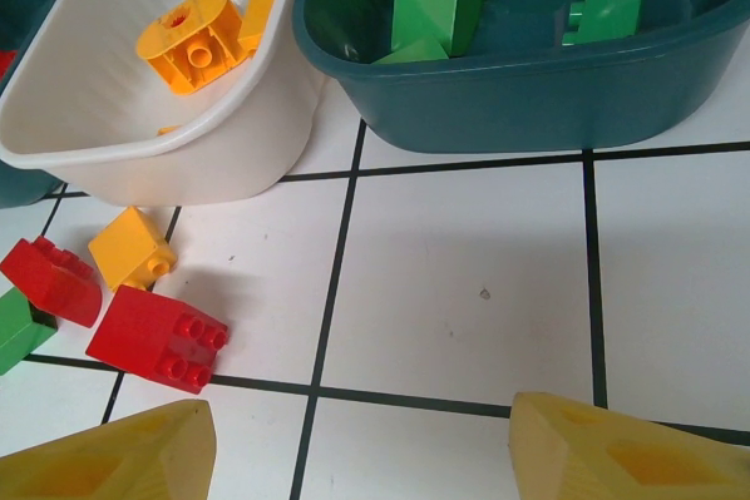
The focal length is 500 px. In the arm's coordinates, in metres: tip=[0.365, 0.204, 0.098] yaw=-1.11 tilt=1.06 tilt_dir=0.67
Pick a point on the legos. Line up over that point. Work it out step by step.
Legos: at (154, 338)
Going straight down, the gripper lands at: (450, 475)
Error right in the image ≈ -0.103 m
Error up in the image ≈ 0.050 m
Image right, in the arm's axes = (cos(yaw), sin(yaw)) = (cos(-1.11), sin(-1.11)) = (0.445, -0.896)
Image up, in the arm's axes = (-sin(yaw), cos(yaw)) = (0.896, 0.445)
Move = error right × image right + error up × image up = -0.103 × (0.445, -0.896) + 0.050 × (0.896, 0.445) = (-0.001, 0.115) m
Target = tip + move = (0.365, 0.204) + (-0.001, 0.115) = (0.364, 0.319) m
Distance to move = √((-0.001)² + 0.115²) = 0.115 m
Lined up before moving (within 0.02 m)? 0.115 ≥ 0.02, so no
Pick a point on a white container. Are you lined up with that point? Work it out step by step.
White container: at (112, 87)
Going straight down, the gripper lands at: (450, 475)
Error right in the image ≈ -0.178 m
Error up in the image ≈ 0.226 m
Image right, in the arm's axes = (cos(yaw), sin(yaw)) = (cos(-1.11), sin(-1.11)) = (0.445, -0.896)
Image up, in the arm's axes = (-sin(yaw), cos(yaw)) = (0.896, 0.445)
Move = error right × image right + error up × image up = -0.178 × (0.445, -0.896) + 0.226 × (0.896, 0.445) = (0.123, 0.260) m
Target = tip + move = (0.365, 0.204) + (0.123, 0.260) = (0.488, 0.464) m
Distance to move = √(0.123² + 0.260²) = 0.288 m
Lined up (within 0.02 m)? 0.288 ≥ 0.02, so no
